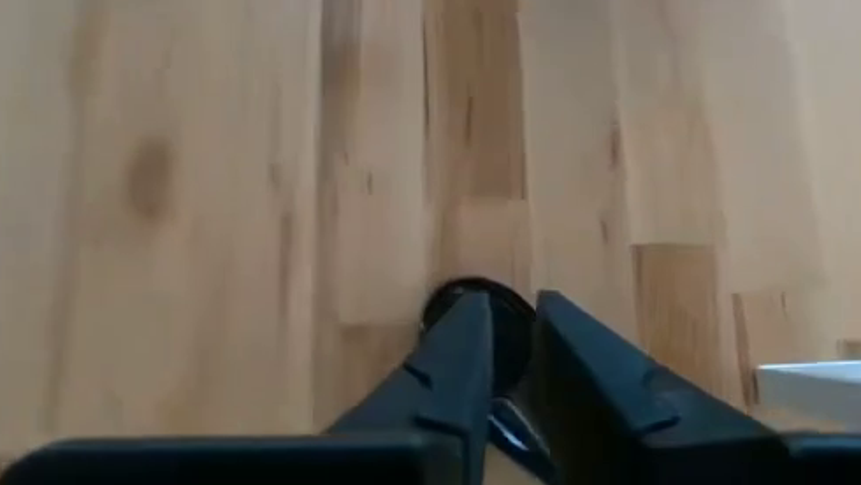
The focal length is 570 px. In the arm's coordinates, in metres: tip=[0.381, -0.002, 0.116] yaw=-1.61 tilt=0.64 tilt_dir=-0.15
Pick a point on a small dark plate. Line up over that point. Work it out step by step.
Small dark plate: at (510, 340)
Going straight down, the gripper lands at: (464, 347)
Offset right in the picture ≈ 0.018 m
Offset up in the picture ≈ 0.003 m
Picture right, in the arm's axes = (cos(yaw), sin(yaw)) = (cos(-1.61), sin(-1.61)) = (-0.039, -0.999)
Picture up, in the arm's axes = (-sin(yaw), cos(yaw)) = (0.999, -0.039)
Move = offset right × picture right + offset up × picture up = 0.018 × (-0.039, -0.999) + 0.003 × (0.999, -0.039) = (0.002, -0.018) m
Target = tip + move = (0.381, -0.002) + (0.002, -0.018) = (0.383, -0.020) m
Distance to move = √(0.002² + (-0.018)²) = 0.018 m
Already lined up (within 0.02 m)? 0.018 < 0.02, so yes
